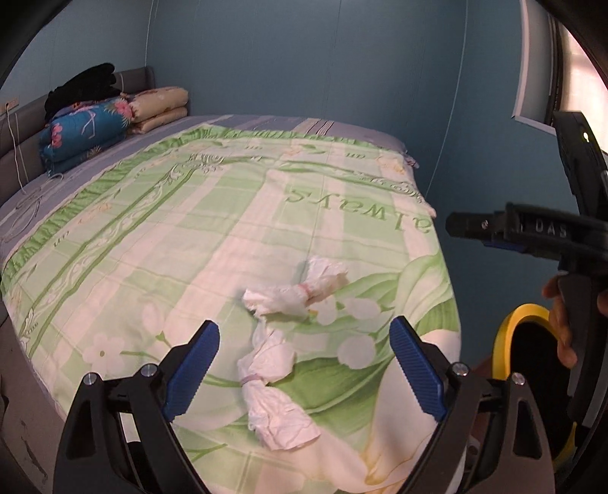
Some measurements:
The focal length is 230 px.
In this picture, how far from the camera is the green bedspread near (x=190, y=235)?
Somewhere near 38.9 cm.
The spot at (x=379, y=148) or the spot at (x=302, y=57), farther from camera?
The spot at (x=302, y=57) is further away.
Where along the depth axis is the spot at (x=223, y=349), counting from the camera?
Estimated at 23.8 cm.
